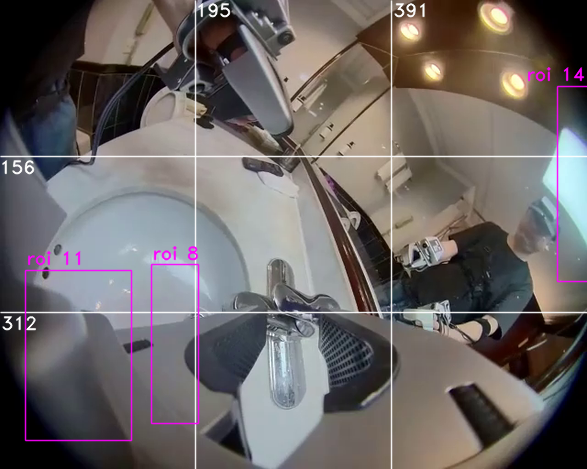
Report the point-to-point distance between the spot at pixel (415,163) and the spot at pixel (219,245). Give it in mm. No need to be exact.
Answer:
2071 millimeters.
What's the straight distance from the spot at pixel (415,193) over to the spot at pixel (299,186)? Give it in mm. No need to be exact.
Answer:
1686 millimeters.
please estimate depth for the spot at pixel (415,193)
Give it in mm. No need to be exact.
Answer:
1361 millimeters.
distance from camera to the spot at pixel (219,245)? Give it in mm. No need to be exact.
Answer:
238 millimeters.
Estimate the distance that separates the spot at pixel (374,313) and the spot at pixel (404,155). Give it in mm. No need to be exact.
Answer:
1800 millimeters.
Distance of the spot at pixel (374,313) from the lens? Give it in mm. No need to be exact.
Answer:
192 millimeters.
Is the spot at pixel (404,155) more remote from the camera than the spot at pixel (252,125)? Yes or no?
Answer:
Yes.
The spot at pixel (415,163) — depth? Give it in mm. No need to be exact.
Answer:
1218 millimeters.
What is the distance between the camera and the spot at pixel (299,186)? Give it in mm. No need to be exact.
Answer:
610 millimeters.
